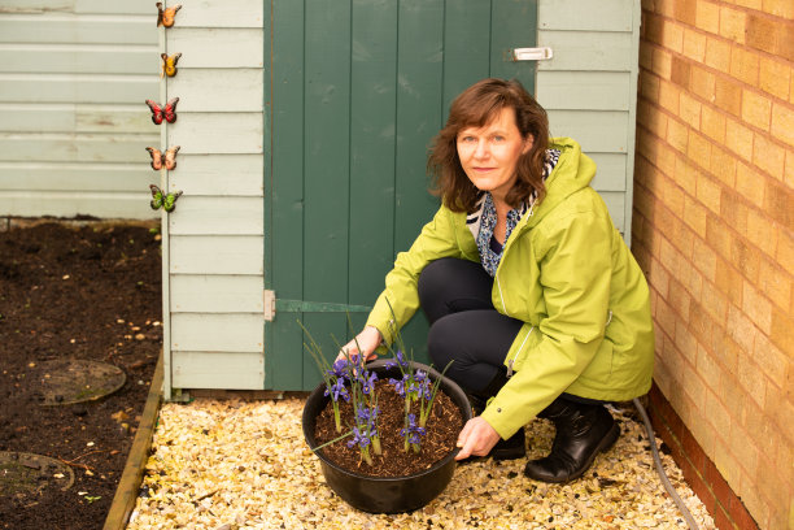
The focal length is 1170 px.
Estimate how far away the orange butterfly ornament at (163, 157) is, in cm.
436.3
